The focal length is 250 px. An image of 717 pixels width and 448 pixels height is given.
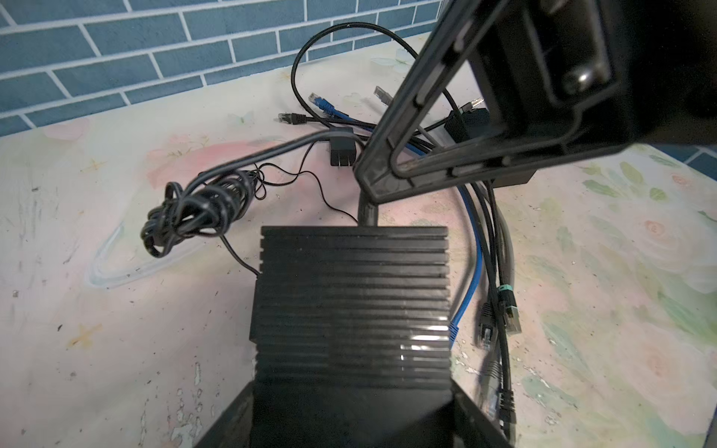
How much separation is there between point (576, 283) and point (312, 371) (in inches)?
13.36

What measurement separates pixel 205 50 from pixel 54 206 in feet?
1.055

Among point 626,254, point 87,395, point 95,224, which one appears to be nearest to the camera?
point 87,395

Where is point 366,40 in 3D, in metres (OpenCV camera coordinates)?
(0.042, -0.455, 0.597)

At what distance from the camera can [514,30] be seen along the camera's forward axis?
0.073 metres

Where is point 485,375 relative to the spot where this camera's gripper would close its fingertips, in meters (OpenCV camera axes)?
(0.125, 0.059, 0.132)

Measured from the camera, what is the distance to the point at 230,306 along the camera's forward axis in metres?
0.241

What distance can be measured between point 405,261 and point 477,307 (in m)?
0.217

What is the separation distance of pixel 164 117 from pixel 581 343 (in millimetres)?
597

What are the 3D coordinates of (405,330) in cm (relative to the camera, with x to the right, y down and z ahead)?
(1.8, 2.6, 8.0)

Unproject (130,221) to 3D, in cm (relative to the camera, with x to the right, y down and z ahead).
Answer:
(-24.5, -2.5, 28.3)

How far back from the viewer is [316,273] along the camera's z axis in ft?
0.278

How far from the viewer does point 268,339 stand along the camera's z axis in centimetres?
8.2

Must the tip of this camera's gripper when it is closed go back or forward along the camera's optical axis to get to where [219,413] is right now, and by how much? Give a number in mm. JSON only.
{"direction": "forward", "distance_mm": 102}

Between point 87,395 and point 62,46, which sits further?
point 62,46

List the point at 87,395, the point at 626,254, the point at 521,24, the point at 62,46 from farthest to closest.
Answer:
the point at 62,46
the point at 626,254
the point at 87,395
the point at 521,24

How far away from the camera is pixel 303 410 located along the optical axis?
0.078 m

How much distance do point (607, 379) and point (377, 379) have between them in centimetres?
29.0

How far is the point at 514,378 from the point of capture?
0.227m

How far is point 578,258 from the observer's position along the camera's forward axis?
0.304m

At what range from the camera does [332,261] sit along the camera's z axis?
8.5 centimetres

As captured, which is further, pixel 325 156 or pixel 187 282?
pixel 325 156

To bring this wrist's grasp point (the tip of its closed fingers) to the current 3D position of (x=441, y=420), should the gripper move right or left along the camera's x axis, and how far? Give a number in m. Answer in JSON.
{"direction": "right", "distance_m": 0.029}

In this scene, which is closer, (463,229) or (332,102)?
(463,229)

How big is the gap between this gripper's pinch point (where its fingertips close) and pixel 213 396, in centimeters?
16.5

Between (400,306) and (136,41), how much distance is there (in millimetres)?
542

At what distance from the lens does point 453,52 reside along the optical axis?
74mm
